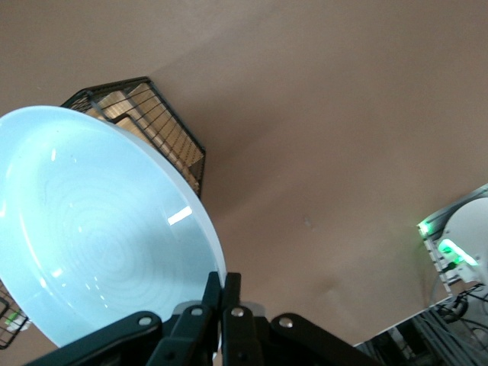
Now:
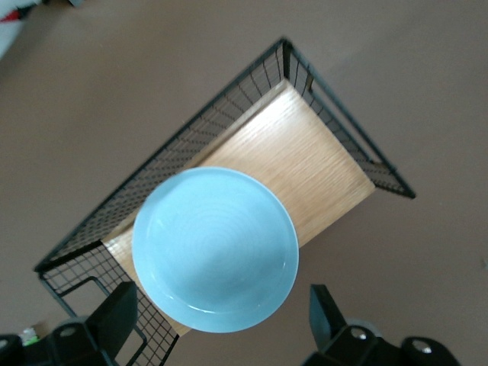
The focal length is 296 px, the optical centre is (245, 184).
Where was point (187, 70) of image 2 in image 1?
[32, 30]
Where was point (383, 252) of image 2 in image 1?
[231, 212]
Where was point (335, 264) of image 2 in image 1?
hidden
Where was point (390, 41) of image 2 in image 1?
[244, 29]
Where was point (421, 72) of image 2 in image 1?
[270, 64]
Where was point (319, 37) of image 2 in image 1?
[178, 15]
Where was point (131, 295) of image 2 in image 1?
on the gripper
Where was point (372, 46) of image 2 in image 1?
[228, 32]
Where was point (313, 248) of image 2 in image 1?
hidden
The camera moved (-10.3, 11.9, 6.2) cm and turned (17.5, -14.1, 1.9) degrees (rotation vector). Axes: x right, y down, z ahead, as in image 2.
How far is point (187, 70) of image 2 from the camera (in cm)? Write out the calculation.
In image 1: (32, 30)
Lens distortion: small
With the camera's turn undone = (32, 30) rotated by (-17.5, 14.1, -1.9) degrees = (138, 148)
Parallax in y = 148 − 70 = 78 px
Pixels from centre = 148 − 184 = -36 px
Depth = (focal length × move down − pixels from centre × move ahead) ÷ parallax = (296 × 11.9 − (-36) × 6.2) ÷ 78 = (3522.4 − (-223.2)) ÷ 78 = 3745.6 ÷ 78 = 48.0 cm
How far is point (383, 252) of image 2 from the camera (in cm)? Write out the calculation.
In image 1: (231, 212)
Lens distortion: small
With the camera's turn undone = (231, 212) rotated by (-17.5, 14.1, -1.9) degrees = (310, 310)
Parallax in x = 310 − 383 = -73 px
Pixels from centre = 310 − 245 = 65 px
Depth = (focal length × move right − pixels from centre × move ahead) ÷ parallax = (296 × (-10.3) − 65 × 6.2) ÷ (-73) = (-3048.8 − 403) ÷ (-73) = -3451.8 ÷ (-73) = 47.3 cm
